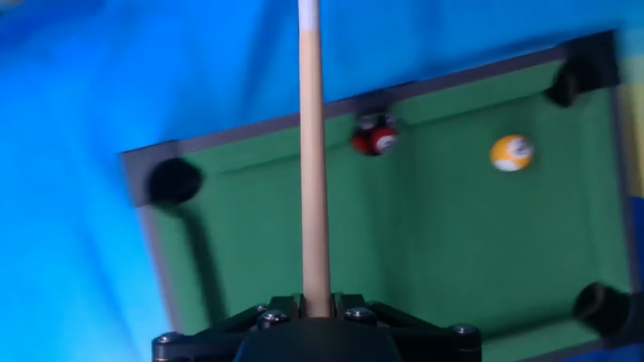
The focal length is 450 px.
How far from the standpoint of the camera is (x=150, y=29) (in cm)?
36.8

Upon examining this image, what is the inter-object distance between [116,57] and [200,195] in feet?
0.46

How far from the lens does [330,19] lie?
37.4cm

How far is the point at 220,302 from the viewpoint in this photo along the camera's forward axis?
34.6 cm

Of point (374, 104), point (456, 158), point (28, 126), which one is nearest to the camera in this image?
point (374, 104)

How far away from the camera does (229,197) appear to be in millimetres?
337

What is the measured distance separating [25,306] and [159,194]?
0.601ft

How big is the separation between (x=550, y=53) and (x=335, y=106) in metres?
0.15

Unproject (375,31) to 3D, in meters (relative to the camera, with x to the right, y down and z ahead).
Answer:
(0.042, -0.120, 0.377)

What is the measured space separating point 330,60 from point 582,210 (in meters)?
0.23

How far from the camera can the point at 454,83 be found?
1.039ft

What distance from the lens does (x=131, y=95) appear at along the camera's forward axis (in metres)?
0.37

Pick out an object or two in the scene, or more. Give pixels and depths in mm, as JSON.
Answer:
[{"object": "green felt miniature pool table", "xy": [433, 250], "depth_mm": 349}]

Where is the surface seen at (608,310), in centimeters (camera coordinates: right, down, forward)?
(22.7, 10.7, 36.5)

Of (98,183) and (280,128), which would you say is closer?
(280,128)

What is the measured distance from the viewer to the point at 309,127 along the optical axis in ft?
0.58

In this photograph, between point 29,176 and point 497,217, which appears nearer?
point 497,217

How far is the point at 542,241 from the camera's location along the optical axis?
35.2 centimetres
